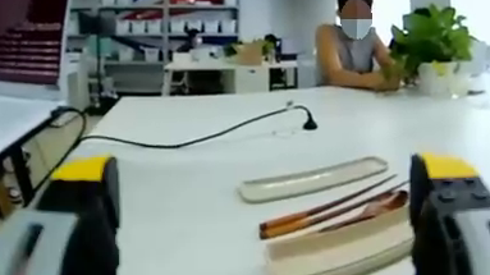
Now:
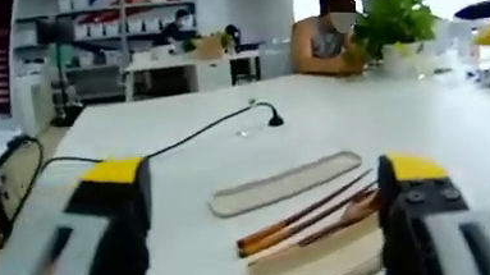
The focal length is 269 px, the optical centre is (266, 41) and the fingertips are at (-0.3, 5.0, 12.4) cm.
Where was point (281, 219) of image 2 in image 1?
[305, 210]
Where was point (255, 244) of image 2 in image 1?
[277, 229]
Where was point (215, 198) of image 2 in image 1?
[245, 186]
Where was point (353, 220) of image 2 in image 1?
[373, 216]
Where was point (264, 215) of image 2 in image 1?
[289, 205]
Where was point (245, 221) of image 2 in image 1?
[270, 208]
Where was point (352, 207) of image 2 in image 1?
[372, 206]
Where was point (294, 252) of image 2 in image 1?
[313, 238]
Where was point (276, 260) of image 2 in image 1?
[295, 243]
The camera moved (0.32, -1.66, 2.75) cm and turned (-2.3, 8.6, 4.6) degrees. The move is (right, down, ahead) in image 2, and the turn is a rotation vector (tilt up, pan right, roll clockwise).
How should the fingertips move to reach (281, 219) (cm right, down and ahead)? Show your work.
Same point in image 1: (305, 210)
Lens distortion: too large to triangulate
Depth by eye: about 26.5 cm
Right of the camera: about 1.8 cm
Down from the camera: about 20.9 cm
From the fingertips = (right, down, depth) - fingertips = (1.8, 20.9, 26.5) - (-0.3, 5.0, 12.4) = (2.1, 15.9, 14.1) cm
Is that point where the fingertips would close? no
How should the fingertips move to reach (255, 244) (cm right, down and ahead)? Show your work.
Same point in image 1: (277, 229)
Lens distortion: too large to triangulate
Depth by eye: about 21.9 cm
Right of the camera: about -1.1 cm
Down from the camera: about 21.0 cm
From the fingertips = (right, down, depth) - fingertips = (-1.1, 21.0, 21.9) - (-0.3, 5.0, 12.4) = (-0.8, 16.0, 9.5) cm
Is that point where the fingertips would close? no
